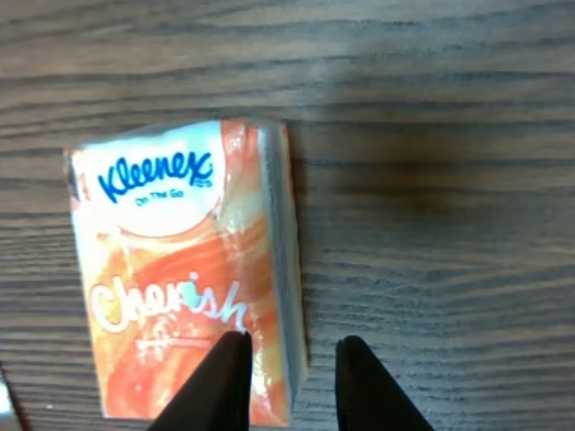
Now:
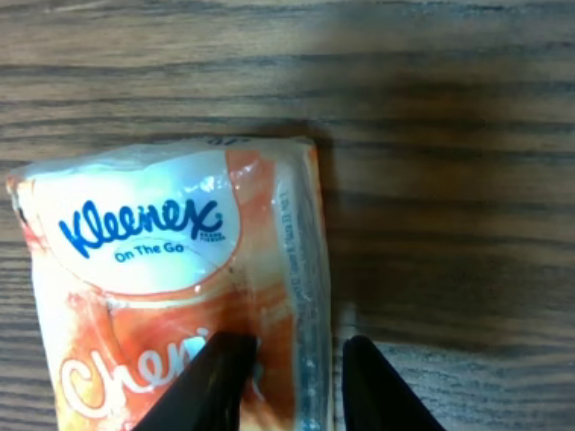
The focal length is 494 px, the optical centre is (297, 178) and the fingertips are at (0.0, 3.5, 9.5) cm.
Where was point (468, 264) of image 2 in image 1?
[401, 209]
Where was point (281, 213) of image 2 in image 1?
[262, 162]
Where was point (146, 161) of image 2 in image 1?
[163, 129]
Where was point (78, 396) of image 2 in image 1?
[103, 315]
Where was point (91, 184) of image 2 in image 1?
[124, 146]
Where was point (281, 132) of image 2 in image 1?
[261, 114]
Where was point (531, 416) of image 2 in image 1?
[455, 326]
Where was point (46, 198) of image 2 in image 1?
[90, 159]
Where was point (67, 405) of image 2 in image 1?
[96, 323]
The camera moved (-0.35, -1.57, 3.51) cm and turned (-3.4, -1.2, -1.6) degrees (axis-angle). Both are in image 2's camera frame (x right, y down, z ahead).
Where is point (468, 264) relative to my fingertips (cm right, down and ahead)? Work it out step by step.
Same point in image 1: (401, 209)
Lens distortion: small
Without the rotation = (401, 209) rotated by (3.4, 1.2, 1.6) degrees = (411, 183)
Shift in y = 183 - 264 = -81 px
Pixels from centre = 183 - 178 = 5 px
Depth = (focal length * move down - pixels from centre * move ahead) / shift = (494 * (-1.57) - 5 * 3.51) / (-81) = (-775.58 - 17.55) / (-81) = -793.13 / (-81) = 9.8 cm
Right of the camera = (x - centre x) * depth / focal length = (468 - 297) * 9.8 / 494 = 3.4 cm
Down from the camera = (y - centre y) * depth / focal length = (264 - 178) * 9.8 / 494 = 1.7 cm
From the fingertips = (right, down, depth) - fingertips = (3.4, 1.7, 9.8) - (0.0, 3.5, 9.5) = (3.4, -1.8, 0.3) cm
Between the fingers? maybe
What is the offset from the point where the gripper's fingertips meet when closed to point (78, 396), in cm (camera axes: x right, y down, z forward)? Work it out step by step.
Same point in image 1: (103, 315)
Lens distortion: small
Without the rotation = (103, 315) rotated by (3.4, 1.2, 1.6) degrees = (114, 278)
Shift in y = 278 - 396 = -118 px
Pixels from centre = 278 - 178 = 100 px
Depth = (focal length * move down - pixels from centre * move ahead) / shift = (494 * (-1.57) - 100 * 3.51) / (-118) = (-775.58 - 351) / (-118) = -1126.58 / (-118) = 9.5 cm
Right of the camera = (x - centre x) * depth / focal length = (78 - 297) * 9.5 / 494 = -4.2 cm
Down from the camera = (y - centre y) * depth / focal length = (396 - 178) * 9.5 / 494 = 4.2 cm
From the fingertips = (right, down, depth) - fingertips = (-4.2, 4.2, 9.5) - (0.0, 3.5, 9.5) = (-4.2, 0.7, 0.0) cm
Between the fingers? maybe
